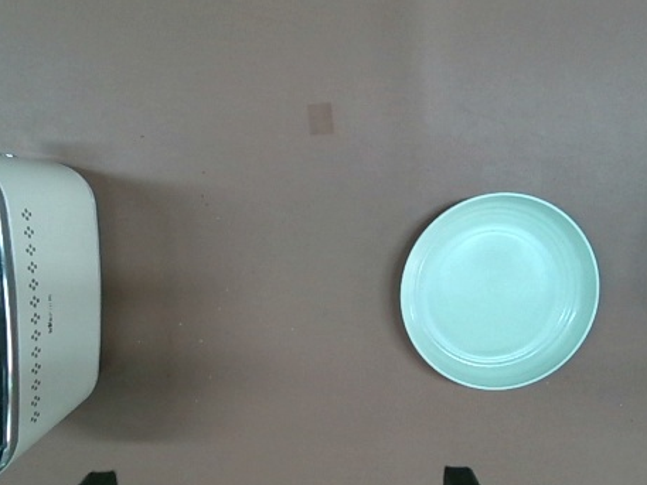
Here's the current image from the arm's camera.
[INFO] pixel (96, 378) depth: 56 centimetres
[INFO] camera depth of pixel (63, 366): 45 centimetres
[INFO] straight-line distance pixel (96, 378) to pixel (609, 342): 54 centimetres
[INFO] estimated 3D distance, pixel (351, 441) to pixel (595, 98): 43 centimetres
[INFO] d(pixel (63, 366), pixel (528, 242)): 45 centimetres
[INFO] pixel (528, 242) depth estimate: 55 centimetres
